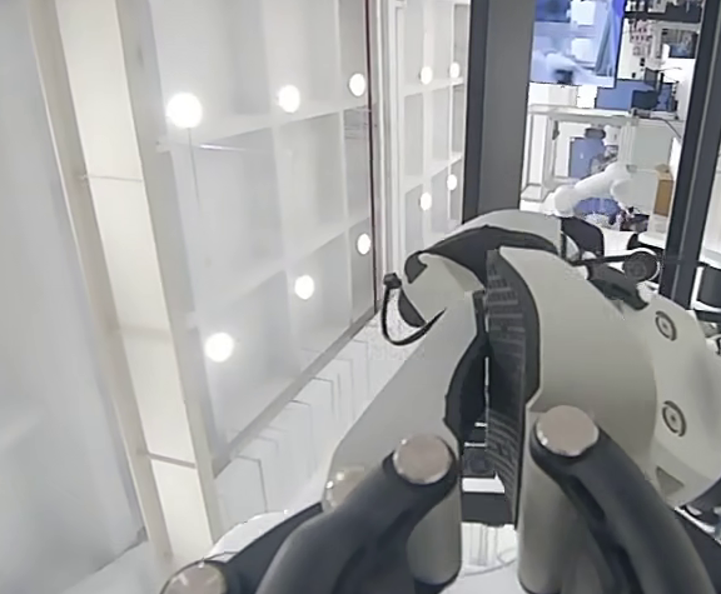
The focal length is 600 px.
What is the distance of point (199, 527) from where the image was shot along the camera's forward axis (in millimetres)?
3485

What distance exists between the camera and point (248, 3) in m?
3.80

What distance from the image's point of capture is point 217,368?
12.859 feet

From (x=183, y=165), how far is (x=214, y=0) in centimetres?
98.8

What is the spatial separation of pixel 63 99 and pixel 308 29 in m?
1.83

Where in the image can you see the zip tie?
(388, 303)

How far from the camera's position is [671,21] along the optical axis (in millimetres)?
3193

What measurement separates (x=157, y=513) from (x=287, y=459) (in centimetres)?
79.2

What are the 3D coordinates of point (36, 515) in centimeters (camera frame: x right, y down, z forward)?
(-150.8, 104.4, 334.7)

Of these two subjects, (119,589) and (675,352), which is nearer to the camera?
(675,352)

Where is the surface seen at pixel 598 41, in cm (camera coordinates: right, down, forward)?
(141.5, -154.5, 337.5)

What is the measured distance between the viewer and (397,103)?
4.52 metres

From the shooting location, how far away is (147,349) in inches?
129.05

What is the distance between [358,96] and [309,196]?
93.5cm

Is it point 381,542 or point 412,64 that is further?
point 412,64

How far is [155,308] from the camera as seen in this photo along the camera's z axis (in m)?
3.20

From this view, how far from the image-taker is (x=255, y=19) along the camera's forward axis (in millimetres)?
3868

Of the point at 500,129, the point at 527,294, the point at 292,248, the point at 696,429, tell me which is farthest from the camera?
the point at 292,248
